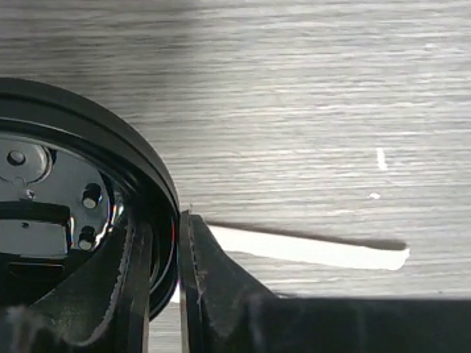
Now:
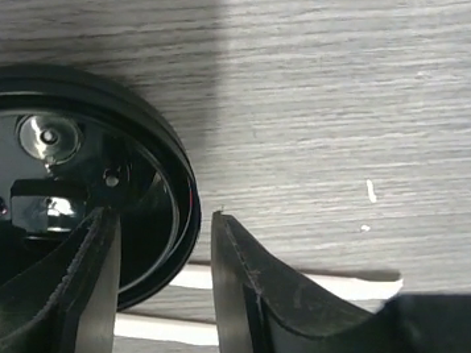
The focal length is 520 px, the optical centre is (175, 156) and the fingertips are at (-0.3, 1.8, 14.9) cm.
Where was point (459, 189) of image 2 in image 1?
[463, 160]
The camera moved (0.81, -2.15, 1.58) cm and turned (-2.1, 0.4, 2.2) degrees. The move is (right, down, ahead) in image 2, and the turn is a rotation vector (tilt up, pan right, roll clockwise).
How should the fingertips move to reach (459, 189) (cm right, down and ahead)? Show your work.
In image 1: (463, 160)
Lens distortion: small
With the camera's turn undone = (463, 160) rotated by (2.1, -0.4, -2.2) degrees = (458, 130)
Disparity in y = 130 - 189 = -59 px
Pixels from centre = 130 - 156 = -26 px
Depth = (focal length * move down - pixels from centre * move ahead) / disparity = (520 * (-2.15) - (-26) * 1.58) / (-59) = (-1118 - (-41.08)) / (-59) = -1076.92 / (-59) = 18.3 cm
Right of the camera = (x - centre x) * depth / focal length = (459 - 175) * 18.3 / 520 = 10.0 cm
Down from the camera = (y - centre y) * depth / focal length = (189 - 156) * 18.3 / 520 = 1.2 cm
From the fingertips = (right, down, depth) - fingertips = (10.0, 1.2, 18.3) - (-0.3, 1.8, 14.9) = (10.3, -0.6, 3.4) cm
If I closed now, would that point be between the fingertips? no
